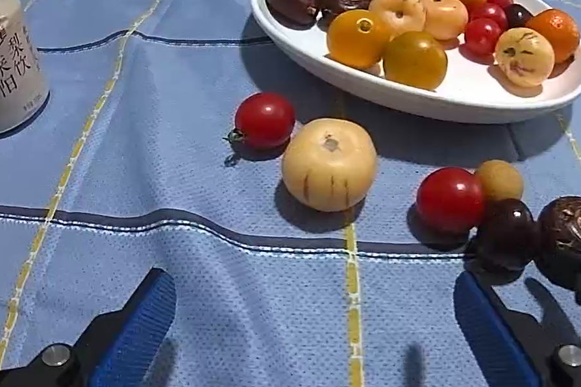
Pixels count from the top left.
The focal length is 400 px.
Prompt: The pale yellow round fruit located at (332,158) — how wide is it in reality?
Response: Around 3.9 centimeters, I'd say.

Prompt: Quick one: the pale yellow round fruit located at (332,158) or the dark chestnut located at (292,2), which is farther out from the camera?
Response: My answer is the dark chestnut.

